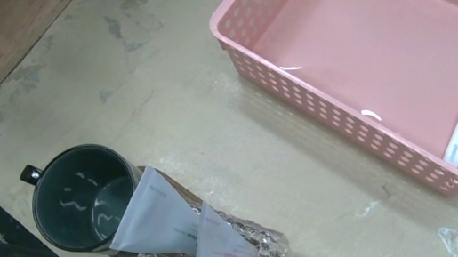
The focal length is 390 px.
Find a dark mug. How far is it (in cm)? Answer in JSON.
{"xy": [85, 181], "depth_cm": 36.7}
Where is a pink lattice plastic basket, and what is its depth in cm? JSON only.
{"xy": [356, 39], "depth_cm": 42.9}
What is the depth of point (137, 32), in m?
0.480
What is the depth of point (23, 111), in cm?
48.2
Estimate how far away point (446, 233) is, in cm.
37.0
